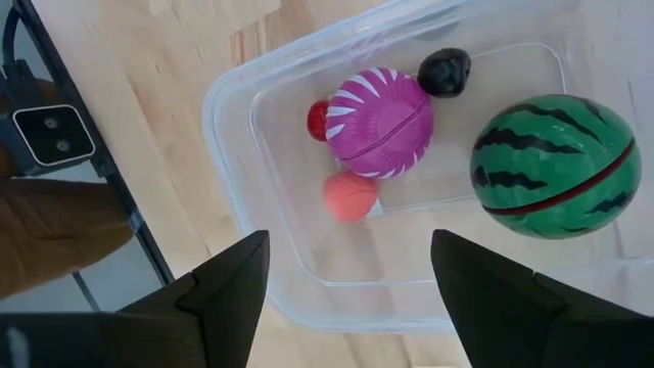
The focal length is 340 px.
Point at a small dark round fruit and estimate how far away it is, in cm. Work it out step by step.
Position in the image: (444, 73)
Edge pixels: (420, 66), (467, 78)
Span in the image = √((467 − 420)² + (78 − 66)²) = 49 px
Physical span ≈ 2.3 cm
Depth = focal length × physical span / span in the image = 340 × 2.3 / 49 = 16.0 cm
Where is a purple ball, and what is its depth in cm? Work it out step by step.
Position in the image: (380, 113)
Edge pixels: (344, 164), (416, 81)
Span in the image = √((416 − 344)² + (164 − 81)²) = 110 px
Physical span ≈ 5.3 cm
Depth = focal length × physical span / span in the image = 340 × 5.3 / 110 = 16.4 cm
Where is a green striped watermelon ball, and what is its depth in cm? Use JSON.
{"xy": [555, 164], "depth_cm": 12.1}
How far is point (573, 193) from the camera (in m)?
0.122
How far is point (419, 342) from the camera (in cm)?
24.4
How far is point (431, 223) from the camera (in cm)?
20.9
